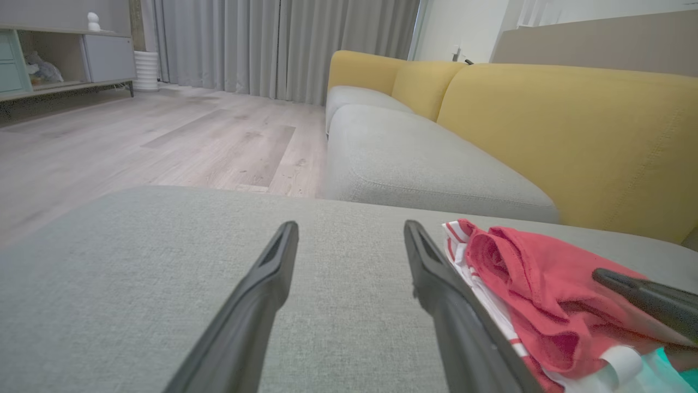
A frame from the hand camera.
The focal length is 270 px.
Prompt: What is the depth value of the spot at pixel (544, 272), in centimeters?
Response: approximately 22.2 centimeters

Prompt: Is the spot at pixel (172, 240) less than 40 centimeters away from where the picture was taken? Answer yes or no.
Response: yes

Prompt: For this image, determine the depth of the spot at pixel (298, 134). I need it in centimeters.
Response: approximately 203.6 centimeters

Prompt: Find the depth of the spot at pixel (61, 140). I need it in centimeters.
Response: approximately 126.3 centimeters

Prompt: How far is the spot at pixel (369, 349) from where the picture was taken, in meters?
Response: approximately 0.180 meters

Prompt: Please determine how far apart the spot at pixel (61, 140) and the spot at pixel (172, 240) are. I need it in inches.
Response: approximately 65.7 inches

